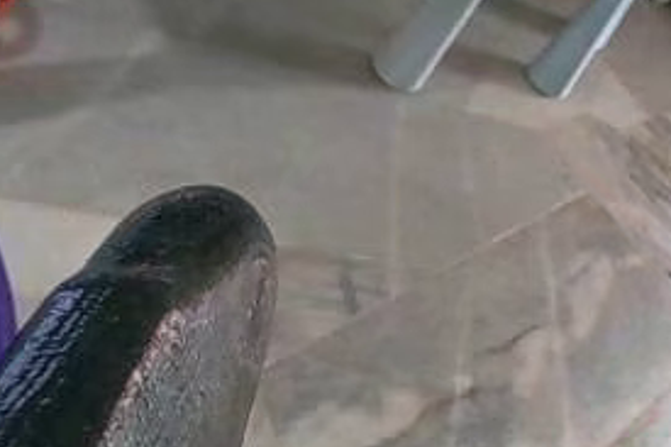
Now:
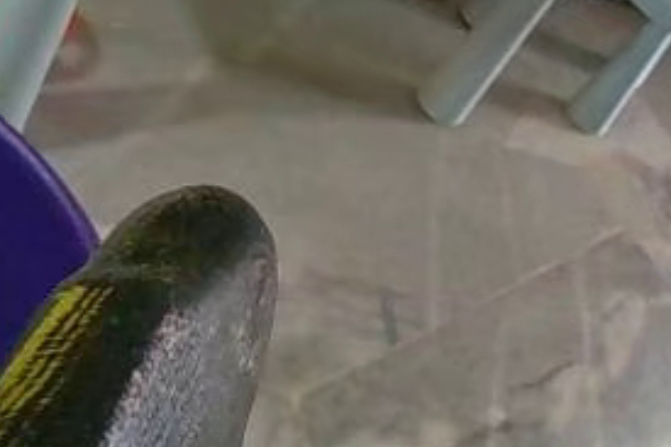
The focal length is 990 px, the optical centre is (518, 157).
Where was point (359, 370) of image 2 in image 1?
[319, 341]
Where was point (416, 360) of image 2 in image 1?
[377, 329]
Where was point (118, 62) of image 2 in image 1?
[60, 36]
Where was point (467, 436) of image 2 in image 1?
[432, 403]
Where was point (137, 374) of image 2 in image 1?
on the gripper
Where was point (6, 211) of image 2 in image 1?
out of view
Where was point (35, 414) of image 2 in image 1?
on the gripper
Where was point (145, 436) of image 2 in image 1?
on the gripper
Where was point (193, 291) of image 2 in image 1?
on the gripper
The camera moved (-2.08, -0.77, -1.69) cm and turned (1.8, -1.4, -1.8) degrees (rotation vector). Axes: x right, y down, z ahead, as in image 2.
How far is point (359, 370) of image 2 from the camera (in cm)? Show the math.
Same point in image 1: (319, 341)
Lens distortion: small
Corrected for the turn = (319, 341) rotated by (-1.8, 1.4, 1.8) degrees = (337, 366)
Shift in x = 337 - 359 = -22 px
Pixels from centre = 337 - 518 = -181 px
Depth = (focal length * move right - pixels from centre * move ahead) / shift = (990 * (-2.08) - (-181) * (-1.69)) / (-22) = (-2059.2 - 305.89) / (-22) = -2365.09 / (-22) = 107.5 cm
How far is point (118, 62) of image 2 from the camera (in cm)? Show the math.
Same point in image 1: (60, 36)
Lens distortion: small
Corrected for the turn = (60, 36) rotated by (-1.8, 1.4, 1.8) degrees = (94, 55)
Shift in x = 94 - 118 = -24 px
Pixels from centre = 94 - 518 = -424 px
Depth = (focal length * move right - pixels from centre * move ahead) / shift = (990 * (-2.08) - (-424) * (-1.69)) / (-24) = (-2059.2 - 716.56) / (-24) = -2775.76 / (-24) = 115.7 cm
